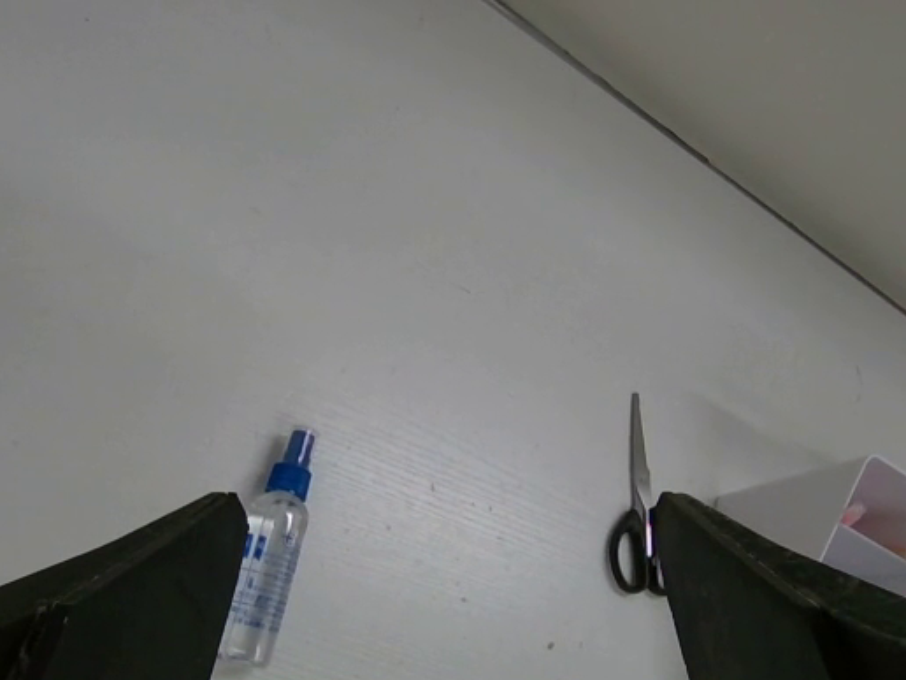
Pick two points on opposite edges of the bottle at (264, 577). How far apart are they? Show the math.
Real span ≈ 12.8 cm
Edge pixels: (247, 665), (294, 428)
Span in the image = √((294 − 247)² + (665 − 428)²) = 242 px
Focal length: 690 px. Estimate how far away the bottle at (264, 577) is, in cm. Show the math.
Distance = focal length × real span / span in the image = 690 × 12.8 / 242 = 36.5 cm
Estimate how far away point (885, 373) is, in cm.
73.4
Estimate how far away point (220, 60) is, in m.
0.445
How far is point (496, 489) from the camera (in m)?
0.462
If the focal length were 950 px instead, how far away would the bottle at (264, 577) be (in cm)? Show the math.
Distance = focal length × real span / span in the image = 950 × 12.8 / 242 = 50.2 cm
